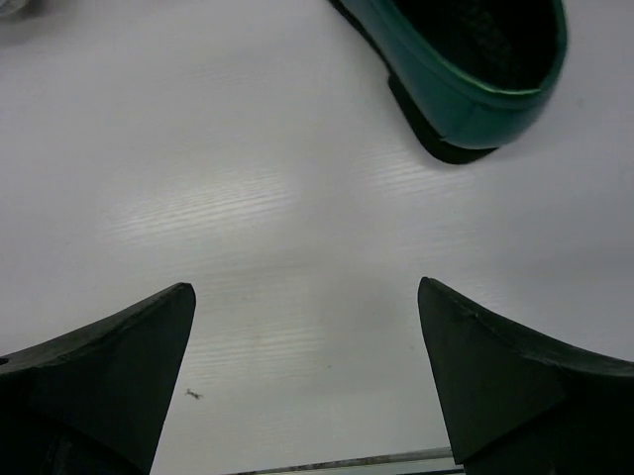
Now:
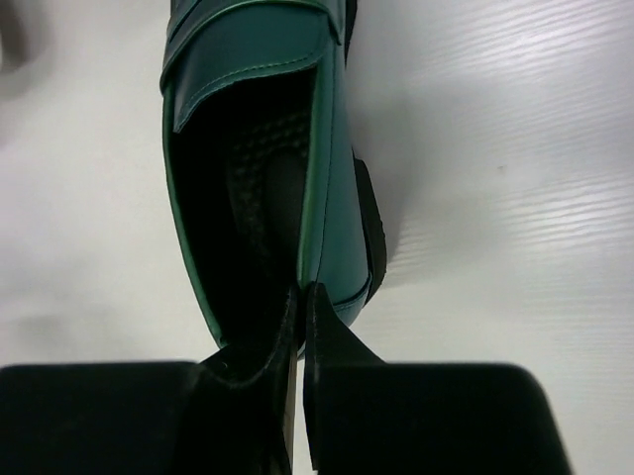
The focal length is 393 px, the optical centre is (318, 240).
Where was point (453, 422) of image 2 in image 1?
on the gripper
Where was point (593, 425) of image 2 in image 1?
hidden
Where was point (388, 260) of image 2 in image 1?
hidden
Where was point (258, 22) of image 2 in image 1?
out of view
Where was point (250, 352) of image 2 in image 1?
on the gripper
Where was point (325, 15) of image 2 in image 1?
out of view
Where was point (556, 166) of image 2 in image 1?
hidden
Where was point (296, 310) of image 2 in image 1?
on the gripper
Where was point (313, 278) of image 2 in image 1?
moved
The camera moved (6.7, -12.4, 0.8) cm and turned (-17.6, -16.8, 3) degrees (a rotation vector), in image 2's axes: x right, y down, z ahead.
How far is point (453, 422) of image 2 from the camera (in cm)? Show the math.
Same point in image 1: it moves with the camera, so can't triangulate
Depth by eye ≈ 3.1 cm
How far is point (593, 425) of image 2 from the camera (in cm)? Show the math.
Same point in image 1: hidden, so can't triangulate
Depth by eye ≈ 24.0 cm
